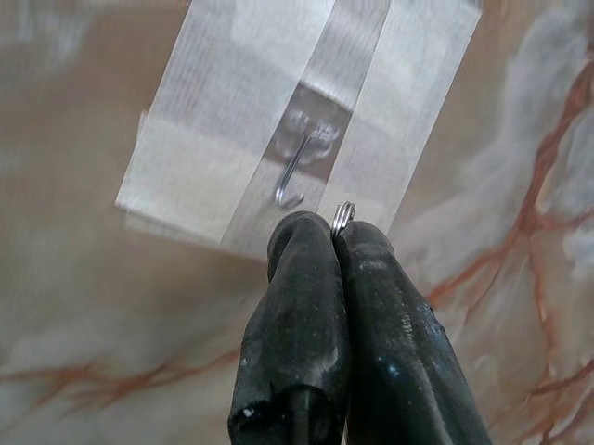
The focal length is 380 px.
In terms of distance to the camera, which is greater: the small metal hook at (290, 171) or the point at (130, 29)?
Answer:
the small metal hook at (290, 171)
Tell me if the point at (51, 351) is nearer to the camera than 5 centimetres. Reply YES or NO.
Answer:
NO
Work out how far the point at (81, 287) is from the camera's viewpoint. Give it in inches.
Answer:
approx. 4 inches
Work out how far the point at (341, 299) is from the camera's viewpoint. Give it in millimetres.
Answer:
approx. 64 millimetres
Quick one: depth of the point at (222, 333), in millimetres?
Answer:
approx. 138 millimetres
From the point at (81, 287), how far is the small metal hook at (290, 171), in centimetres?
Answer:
approx. 7 centimetres
